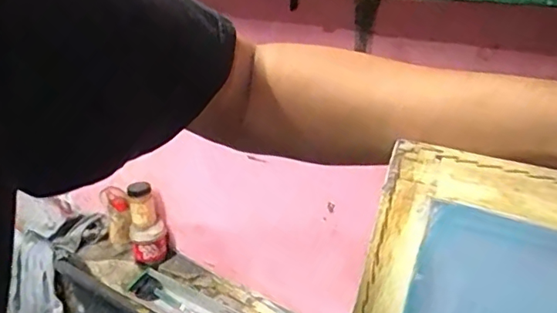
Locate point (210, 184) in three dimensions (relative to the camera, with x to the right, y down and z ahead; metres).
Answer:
(-0.136, 0.057, 1.057)

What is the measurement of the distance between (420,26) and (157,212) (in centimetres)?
72.7

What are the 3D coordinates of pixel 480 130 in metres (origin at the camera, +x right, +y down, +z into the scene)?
(0.111, -0.014, 0.288)

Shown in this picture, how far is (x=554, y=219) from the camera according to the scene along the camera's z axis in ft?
0.87

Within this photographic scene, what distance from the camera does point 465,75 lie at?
0.30m

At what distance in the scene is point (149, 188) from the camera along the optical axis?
44.40 inches

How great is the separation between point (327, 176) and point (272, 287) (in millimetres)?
284

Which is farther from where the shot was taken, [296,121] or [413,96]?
[296,121]

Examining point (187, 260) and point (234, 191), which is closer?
point (234, 191)

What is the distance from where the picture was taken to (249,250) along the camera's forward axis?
3.374 ft

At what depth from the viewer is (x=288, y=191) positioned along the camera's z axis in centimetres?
92.5

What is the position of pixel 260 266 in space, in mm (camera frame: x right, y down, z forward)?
(-35, 213, 1016)

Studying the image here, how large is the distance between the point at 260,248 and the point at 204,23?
0.72m

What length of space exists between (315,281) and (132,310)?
393mm

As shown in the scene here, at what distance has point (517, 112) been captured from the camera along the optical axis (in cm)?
27.4

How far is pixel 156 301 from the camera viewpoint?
105.7 centimetres

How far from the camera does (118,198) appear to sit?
3.904ft

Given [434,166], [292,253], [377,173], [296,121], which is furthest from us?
[292,253]

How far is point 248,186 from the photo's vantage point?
39.02 inches

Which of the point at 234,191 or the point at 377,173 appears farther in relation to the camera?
the point at 234,191

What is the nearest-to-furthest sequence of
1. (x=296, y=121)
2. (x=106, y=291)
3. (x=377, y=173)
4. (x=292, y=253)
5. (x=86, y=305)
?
1. (x=296, y=121)
2. (x=377, y=173)
3. (x=292, y=253)
4. (x=106, y=291)
5. (x=86, y=305)

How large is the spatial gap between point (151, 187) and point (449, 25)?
0.75 metres
